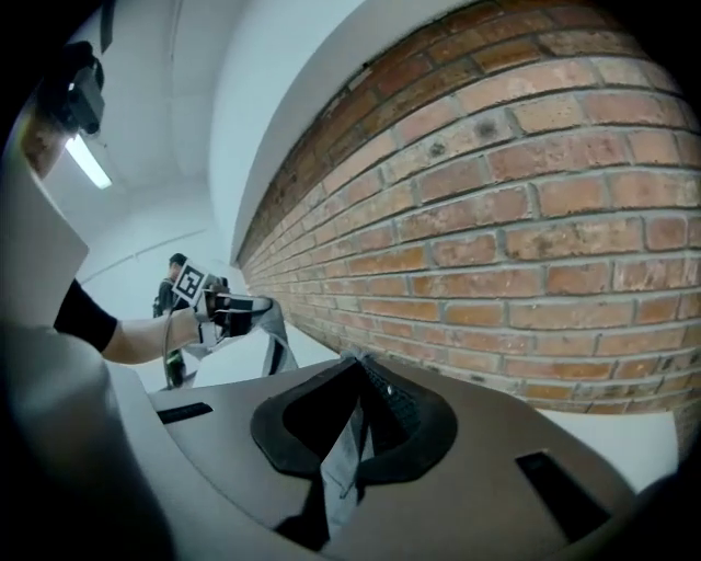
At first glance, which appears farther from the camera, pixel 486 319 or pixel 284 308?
pixel 284 308

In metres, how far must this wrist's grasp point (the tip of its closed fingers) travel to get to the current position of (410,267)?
0.27

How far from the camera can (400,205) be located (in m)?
0.30

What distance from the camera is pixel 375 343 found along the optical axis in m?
0.51

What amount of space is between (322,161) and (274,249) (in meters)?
0.62

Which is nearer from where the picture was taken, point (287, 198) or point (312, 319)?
point (287, 198)

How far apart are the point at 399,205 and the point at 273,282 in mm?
1046

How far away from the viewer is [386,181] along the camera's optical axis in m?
0.30

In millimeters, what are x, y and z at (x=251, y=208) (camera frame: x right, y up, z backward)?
(-559, 371, -729)

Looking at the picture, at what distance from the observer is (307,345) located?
25.73 inches

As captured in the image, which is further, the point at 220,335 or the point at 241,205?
the point at 241,205

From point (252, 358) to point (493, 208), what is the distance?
37.45 inches

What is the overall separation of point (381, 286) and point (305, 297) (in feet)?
1.58

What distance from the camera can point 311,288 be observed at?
681mm

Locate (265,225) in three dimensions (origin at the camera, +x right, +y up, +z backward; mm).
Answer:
(-531, 313, -839)

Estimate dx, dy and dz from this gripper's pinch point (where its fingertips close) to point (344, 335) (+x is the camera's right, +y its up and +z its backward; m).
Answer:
(-0.051, -0.166, -0.522)

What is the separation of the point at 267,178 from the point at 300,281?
454 millimetres

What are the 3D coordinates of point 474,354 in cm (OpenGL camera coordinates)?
(24.1, -15.5, -28.6)

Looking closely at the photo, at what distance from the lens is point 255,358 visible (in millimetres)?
633

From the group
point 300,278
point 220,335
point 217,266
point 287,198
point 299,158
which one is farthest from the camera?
point 217,266

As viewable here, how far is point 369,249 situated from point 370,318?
8.12 inches

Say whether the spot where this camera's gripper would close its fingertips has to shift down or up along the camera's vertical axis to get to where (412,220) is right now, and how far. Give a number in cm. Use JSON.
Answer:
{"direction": "up", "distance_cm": 16.5}

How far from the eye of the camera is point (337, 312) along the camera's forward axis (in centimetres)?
59.6

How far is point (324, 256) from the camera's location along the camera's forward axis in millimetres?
531

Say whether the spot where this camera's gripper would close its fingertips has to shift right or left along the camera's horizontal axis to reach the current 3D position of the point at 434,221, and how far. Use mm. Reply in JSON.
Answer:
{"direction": "right", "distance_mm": 139}

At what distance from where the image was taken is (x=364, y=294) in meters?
0.46

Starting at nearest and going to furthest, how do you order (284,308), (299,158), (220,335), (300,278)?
(220,335), (299,158), (300,278), (284,308)
